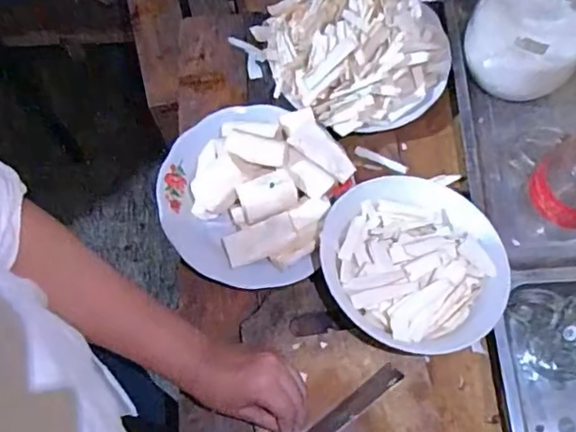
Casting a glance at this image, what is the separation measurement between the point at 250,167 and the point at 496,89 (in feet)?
0.994

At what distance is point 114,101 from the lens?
5.735 ft

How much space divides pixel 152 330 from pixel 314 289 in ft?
0.598

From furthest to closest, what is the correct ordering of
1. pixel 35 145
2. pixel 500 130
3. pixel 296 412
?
pixel 35 145 → pixel 500 130 → pixel 296 412

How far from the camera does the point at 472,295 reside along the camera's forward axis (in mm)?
577

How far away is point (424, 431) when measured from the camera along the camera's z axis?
0.564 m

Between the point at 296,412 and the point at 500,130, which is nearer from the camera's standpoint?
the point at 296,412

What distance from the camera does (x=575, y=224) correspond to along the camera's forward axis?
596 mm

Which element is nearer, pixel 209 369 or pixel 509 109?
pixel 209 369

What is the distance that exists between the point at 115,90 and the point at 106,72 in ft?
0.194

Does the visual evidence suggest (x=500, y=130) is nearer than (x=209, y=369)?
No

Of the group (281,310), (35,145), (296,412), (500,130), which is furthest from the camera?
(35,145)

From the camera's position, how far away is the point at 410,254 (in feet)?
1.830

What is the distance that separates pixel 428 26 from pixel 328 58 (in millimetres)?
123

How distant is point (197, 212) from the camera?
0.632m

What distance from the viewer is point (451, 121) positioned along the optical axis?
71.1 centimetres

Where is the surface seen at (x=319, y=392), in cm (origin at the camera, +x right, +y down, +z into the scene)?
(3.2, 17.7, 57.7)

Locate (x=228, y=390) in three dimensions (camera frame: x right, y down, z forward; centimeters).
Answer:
(-5.3, 15.5, 51.0)

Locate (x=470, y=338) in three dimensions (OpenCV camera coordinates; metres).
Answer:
(0.169, 0.114, 0.536)

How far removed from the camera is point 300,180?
2.031 feet

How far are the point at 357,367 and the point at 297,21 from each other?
39.1cm

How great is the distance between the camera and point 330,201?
0.619 m

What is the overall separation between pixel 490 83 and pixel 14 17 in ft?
4.401
